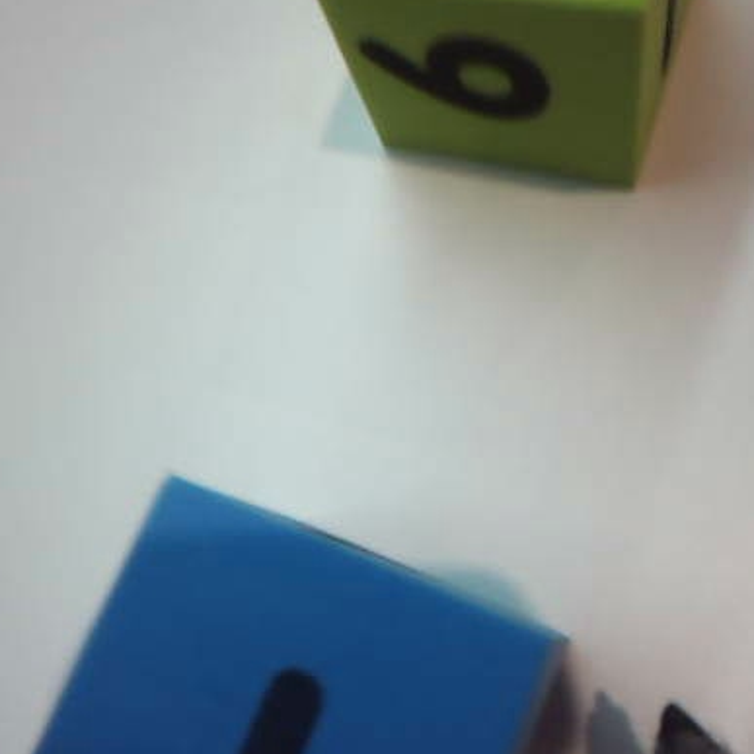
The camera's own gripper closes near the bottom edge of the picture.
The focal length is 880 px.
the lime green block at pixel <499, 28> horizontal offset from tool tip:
right by 2.4 cm
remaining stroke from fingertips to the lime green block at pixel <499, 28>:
6.9 cm
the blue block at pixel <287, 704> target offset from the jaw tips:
left by 0.2 cm; up by 0.1 cm; forward by 0.3 cm
